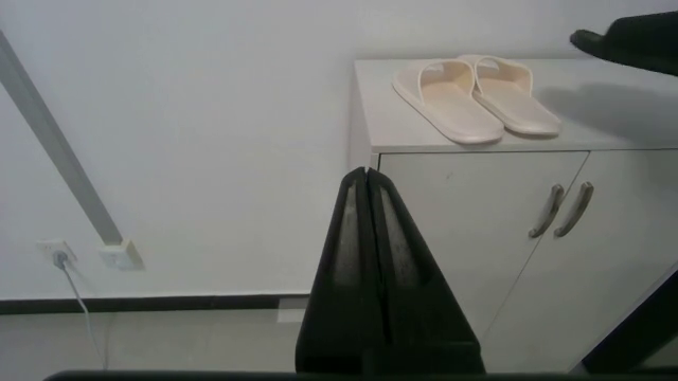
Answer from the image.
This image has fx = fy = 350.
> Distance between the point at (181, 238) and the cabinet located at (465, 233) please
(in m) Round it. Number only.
0.57
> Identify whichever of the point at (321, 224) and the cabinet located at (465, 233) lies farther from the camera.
point at (321, 224)
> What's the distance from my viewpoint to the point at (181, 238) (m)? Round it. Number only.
0.72
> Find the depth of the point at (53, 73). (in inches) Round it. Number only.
19
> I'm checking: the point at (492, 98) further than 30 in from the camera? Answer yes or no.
No
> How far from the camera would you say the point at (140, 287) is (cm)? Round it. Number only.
82
